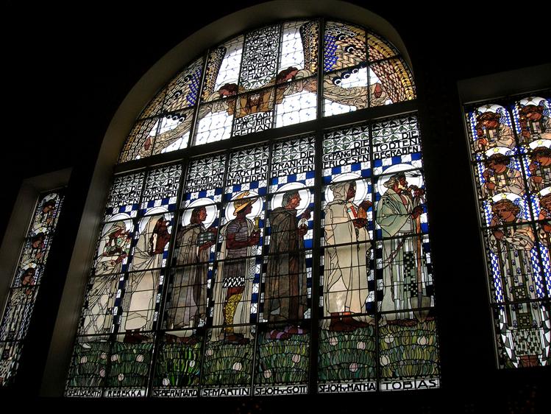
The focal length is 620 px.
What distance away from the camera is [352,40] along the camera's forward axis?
744 centimetres

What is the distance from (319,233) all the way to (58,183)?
150 inches

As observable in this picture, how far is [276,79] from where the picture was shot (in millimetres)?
7484

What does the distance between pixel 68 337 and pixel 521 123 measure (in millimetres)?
5111

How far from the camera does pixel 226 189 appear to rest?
22.4 feet

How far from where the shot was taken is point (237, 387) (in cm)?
563

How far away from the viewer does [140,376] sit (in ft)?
20.0

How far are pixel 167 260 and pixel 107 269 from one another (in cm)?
82

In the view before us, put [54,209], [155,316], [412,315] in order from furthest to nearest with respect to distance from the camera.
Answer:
[54,209] > [155,316] > [412,315]

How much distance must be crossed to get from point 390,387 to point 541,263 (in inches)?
63.6

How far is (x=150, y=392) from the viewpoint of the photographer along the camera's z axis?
19.5ft

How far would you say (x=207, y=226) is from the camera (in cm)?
666

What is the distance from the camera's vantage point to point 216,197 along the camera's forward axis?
6.82m

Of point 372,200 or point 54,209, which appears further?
point 54,209

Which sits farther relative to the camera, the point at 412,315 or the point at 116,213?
the point at 116,213

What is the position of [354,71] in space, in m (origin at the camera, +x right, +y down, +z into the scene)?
(0.91, -1.54, 7.09)

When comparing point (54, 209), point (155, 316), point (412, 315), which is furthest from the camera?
point (54, 209)

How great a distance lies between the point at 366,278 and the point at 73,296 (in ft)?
10.8

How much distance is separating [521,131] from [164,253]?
12.6 ft

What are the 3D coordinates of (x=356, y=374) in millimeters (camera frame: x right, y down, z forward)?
(686, 1418, 5265)

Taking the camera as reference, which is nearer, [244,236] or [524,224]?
[524,224]

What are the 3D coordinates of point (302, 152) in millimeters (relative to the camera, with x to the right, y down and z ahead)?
(292, -588, 6672)

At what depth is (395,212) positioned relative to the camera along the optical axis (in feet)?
19.2
